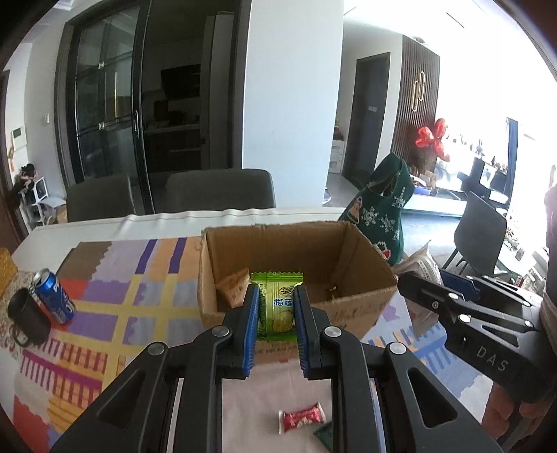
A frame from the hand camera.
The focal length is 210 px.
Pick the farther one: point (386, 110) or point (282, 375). Point (386, 110).
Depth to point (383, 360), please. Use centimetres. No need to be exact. Approximately 6 cm.
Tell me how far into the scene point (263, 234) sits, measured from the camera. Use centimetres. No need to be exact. Approximately 32 cm.
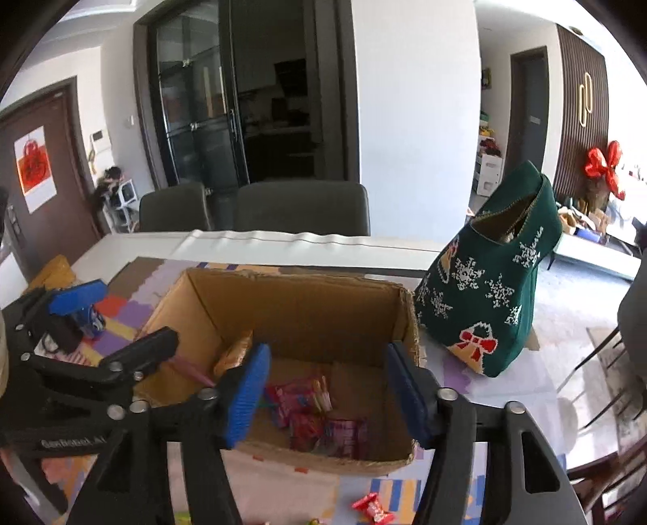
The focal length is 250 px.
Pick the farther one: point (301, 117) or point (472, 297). Point (301, 117).
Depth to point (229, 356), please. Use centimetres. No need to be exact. Approximately 27 cm.
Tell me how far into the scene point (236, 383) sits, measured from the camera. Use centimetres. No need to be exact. Approximately 8 cm.
